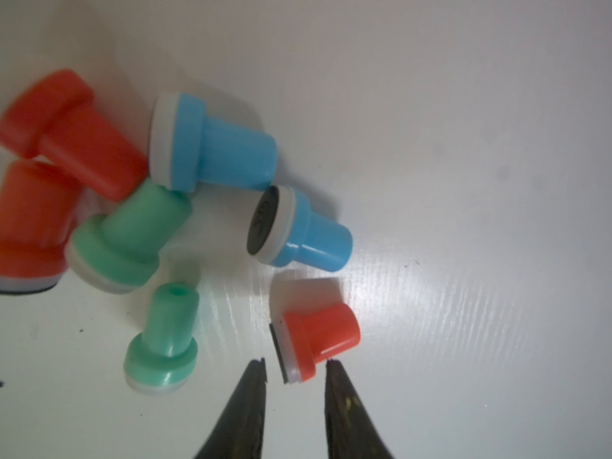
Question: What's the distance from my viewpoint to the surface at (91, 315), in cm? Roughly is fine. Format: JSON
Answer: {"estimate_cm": 11}

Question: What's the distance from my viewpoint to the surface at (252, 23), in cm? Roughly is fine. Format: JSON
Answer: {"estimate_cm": 8}

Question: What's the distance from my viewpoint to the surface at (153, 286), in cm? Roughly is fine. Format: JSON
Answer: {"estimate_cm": 11}

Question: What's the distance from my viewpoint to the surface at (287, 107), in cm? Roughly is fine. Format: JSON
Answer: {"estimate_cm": 9}

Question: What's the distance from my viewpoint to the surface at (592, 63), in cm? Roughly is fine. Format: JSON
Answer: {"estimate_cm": 10}

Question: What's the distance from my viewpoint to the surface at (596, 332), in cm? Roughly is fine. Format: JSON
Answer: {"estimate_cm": 15}

